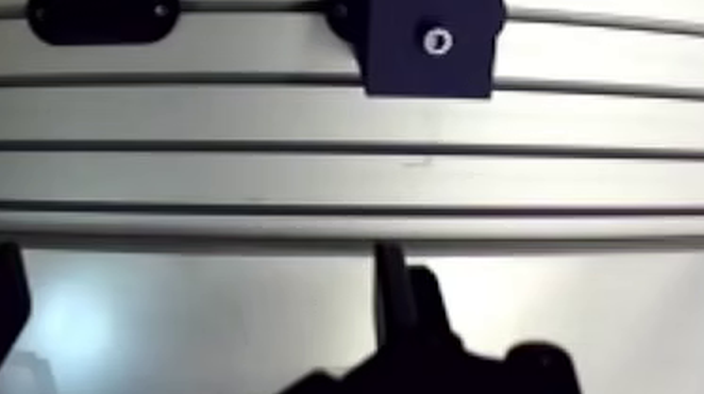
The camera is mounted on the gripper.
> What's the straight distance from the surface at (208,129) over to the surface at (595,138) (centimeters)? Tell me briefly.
The distance of the surface at (208,129) from the surface at (595,138) is about 28.0 cm.
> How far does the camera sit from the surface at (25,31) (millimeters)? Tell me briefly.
The distance from the camera to the surface at (25,31) is 452 mm.
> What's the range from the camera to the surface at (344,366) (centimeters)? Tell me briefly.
The surface at (344,366) appears at a camera distance of 58.4 cm.
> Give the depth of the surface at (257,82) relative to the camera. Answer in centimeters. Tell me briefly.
From the lens, the surface at (257,82) is about 48.5 cm away.
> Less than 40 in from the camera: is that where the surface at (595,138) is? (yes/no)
Yes.
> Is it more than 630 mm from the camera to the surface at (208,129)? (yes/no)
No.
